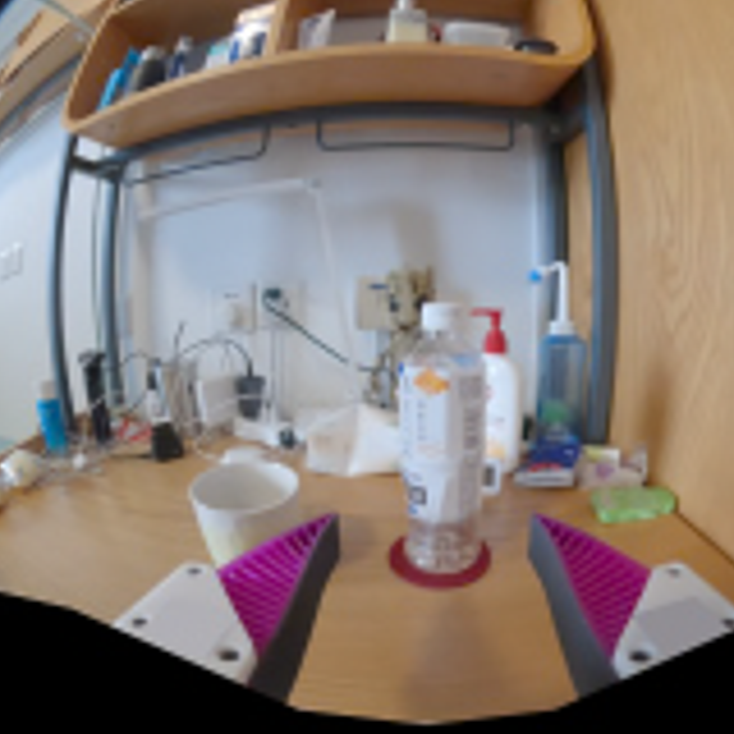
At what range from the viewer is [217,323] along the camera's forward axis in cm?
69.2

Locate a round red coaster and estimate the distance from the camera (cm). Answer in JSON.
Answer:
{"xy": [438, 580], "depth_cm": 27.6}

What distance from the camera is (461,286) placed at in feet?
2.084

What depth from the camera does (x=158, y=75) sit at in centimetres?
41.9

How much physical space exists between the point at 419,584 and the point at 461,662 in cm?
8.5

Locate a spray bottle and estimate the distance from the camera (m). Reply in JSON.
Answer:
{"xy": [548, 364], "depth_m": 0.526}

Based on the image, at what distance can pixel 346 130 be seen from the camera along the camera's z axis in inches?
22.93

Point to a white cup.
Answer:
[245,506]

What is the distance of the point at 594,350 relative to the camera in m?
0.456

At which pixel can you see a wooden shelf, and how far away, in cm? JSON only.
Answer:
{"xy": [318, 57], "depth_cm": 35.6}

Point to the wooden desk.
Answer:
[98,539]

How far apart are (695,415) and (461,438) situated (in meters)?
0.250

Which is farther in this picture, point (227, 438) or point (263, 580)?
point (227, 438)

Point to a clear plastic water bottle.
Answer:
[442, 428]

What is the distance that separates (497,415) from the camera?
43.1cm

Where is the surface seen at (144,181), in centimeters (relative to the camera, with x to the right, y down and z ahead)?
(-40.1, -31.2, 55.8)

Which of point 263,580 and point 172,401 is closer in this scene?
point 263,580

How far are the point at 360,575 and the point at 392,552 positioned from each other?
0.126 feet

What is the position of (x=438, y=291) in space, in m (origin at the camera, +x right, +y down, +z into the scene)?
(0.114, -0.124, 0.641)

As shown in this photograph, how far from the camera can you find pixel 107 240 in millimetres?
651

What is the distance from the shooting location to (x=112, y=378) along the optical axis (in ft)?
2.342

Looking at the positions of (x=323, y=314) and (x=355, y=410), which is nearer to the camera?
(x=355, y=410)

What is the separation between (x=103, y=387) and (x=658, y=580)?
2.400 ft
